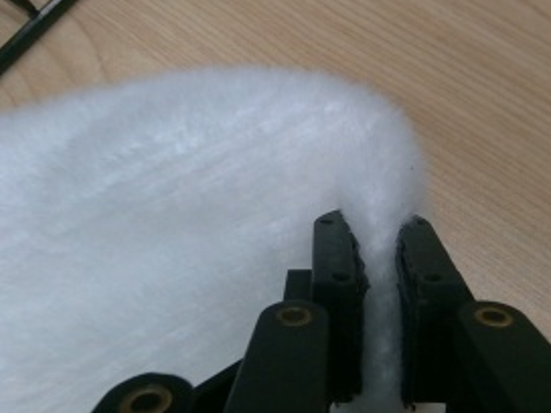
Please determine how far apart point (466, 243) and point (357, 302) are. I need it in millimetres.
about 59 mm
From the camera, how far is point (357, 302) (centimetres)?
about 7.8 cm
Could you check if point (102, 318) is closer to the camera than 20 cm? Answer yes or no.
yes
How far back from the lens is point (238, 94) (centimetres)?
about 12.8 cm
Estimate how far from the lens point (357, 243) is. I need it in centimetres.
about 9.7 cm
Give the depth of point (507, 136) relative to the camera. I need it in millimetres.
about 127 mm
